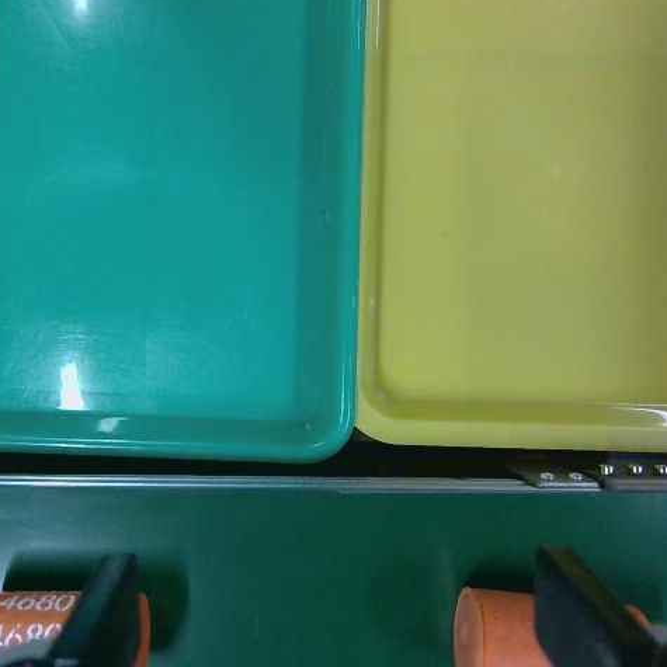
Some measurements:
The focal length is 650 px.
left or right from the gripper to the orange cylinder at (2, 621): left
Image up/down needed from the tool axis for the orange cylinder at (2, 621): down
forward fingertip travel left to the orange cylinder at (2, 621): 12.9 centimetres
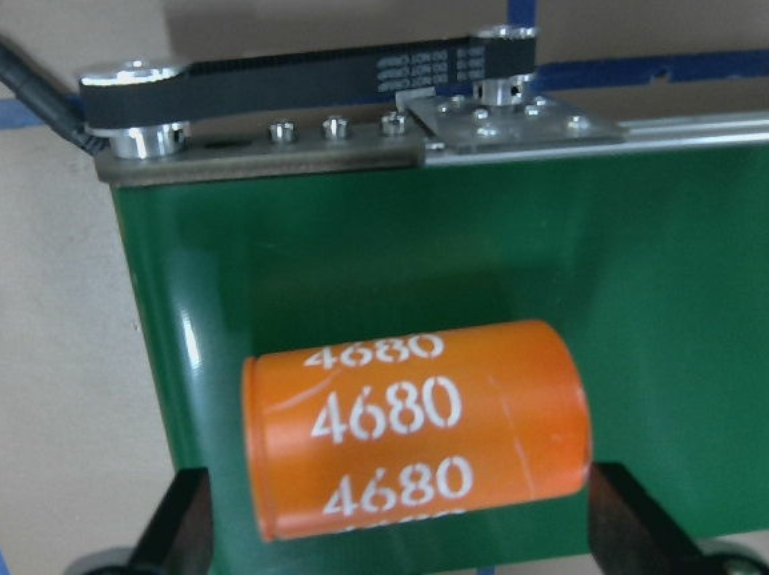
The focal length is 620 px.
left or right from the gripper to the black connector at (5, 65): left
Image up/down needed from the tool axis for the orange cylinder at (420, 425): up
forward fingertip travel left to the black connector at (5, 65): 4.8 centimetres
